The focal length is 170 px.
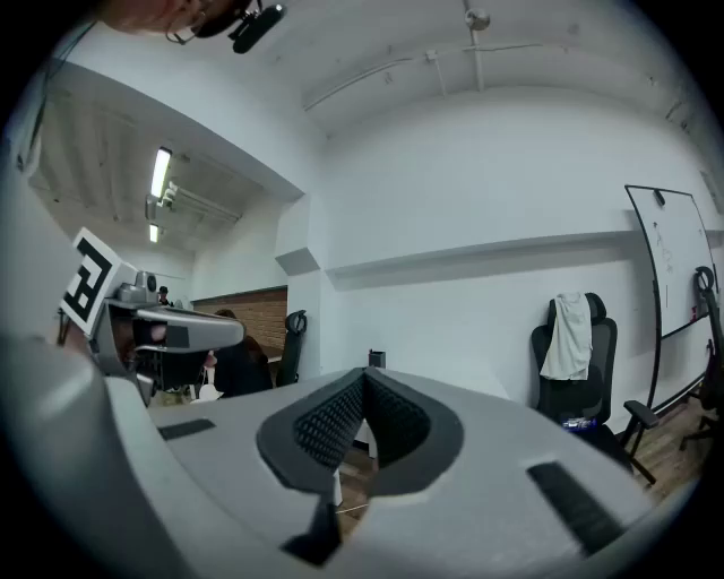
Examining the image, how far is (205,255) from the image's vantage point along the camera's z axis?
337.5 cm

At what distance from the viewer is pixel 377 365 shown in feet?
3.369

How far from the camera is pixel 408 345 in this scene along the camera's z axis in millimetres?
1096

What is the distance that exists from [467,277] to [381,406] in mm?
1118

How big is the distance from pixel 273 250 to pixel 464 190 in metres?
1.886

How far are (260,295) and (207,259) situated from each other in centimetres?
278.8

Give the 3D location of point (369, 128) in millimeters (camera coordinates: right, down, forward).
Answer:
(61, -1590, 1361)

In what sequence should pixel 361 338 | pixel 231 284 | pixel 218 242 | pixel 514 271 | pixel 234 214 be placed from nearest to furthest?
pixel 514 271
pixel 361 338
pixel 231 284
pixel 234 214
pixel 218 242

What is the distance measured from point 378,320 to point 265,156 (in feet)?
4.995

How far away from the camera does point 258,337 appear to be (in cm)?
186.6

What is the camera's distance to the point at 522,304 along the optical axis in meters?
0.805

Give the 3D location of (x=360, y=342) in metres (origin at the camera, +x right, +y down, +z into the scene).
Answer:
(-0.023, 0.429, 1.263)

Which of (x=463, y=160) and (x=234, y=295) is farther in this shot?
(x=234, y=295)

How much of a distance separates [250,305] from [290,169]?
5.725ft

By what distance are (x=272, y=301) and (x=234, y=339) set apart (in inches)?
75.34

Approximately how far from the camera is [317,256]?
4.201 feet

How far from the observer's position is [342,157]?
1440mm

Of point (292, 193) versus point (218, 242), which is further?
point (218, 242)

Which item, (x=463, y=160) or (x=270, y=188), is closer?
(x=463, y=160)

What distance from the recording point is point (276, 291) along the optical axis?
178.0 centimetres

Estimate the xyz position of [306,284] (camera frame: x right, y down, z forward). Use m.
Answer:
(-0.469, -0.012, 1.358)

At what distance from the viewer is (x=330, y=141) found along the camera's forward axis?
5.199 ft

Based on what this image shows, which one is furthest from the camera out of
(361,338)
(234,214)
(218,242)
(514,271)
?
(218,242)
